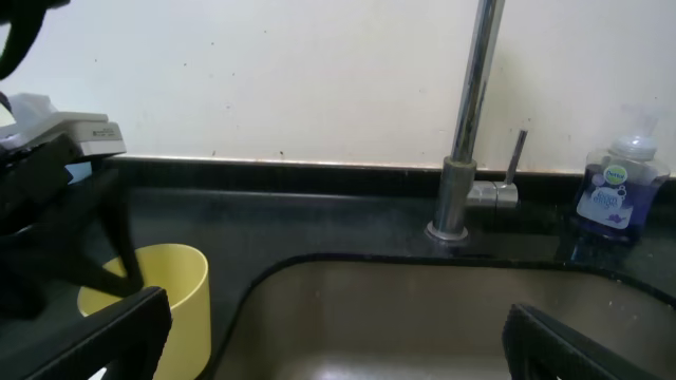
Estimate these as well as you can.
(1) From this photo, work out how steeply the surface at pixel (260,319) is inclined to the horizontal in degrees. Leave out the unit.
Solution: 82
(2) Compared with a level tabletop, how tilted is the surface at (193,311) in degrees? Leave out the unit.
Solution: 88
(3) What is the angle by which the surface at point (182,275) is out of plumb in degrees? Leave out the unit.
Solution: 11
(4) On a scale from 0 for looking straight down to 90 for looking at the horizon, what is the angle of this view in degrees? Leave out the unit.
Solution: 63
